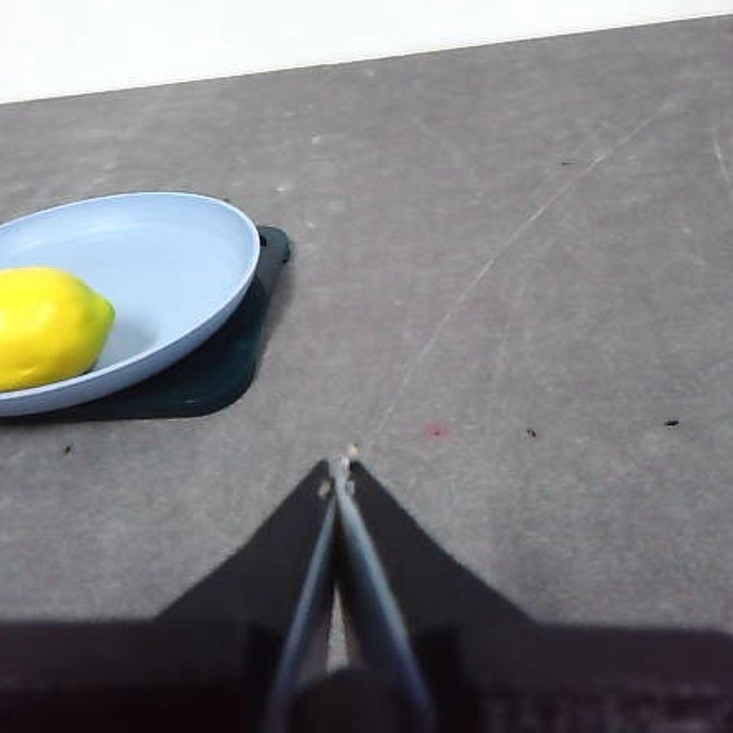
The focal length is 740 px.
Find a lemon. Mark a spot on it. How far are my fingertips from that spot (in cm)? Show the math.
Where the fingertips would meet: at (344, 514), depth: about 12.3 cm
Lemon: at (20, 329), depth: about 31.5 cm
Forward = object depth - fingertip depth = 31.5 - 12.3 = 19.2 cm
Right of the fingertips: about -13.6 cm
Down from the fingertips: about -3.3 cm
Straight-line distance = sqrt(forward^2 + right^2 + down^2) = sqrt(19.2^2 + (-13.6)^2 + (-3.3)^2) = 23.8 cm
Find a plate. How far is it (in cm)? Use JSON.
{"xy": [170, 257], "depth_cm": 43.0}
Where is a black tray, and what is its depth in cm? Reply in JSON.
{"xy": [211, 378], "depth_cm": 34.2}
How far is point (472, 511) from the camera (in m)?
0.268
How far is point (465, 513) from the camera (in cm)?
26.8
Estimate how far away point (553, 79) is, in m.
0.619
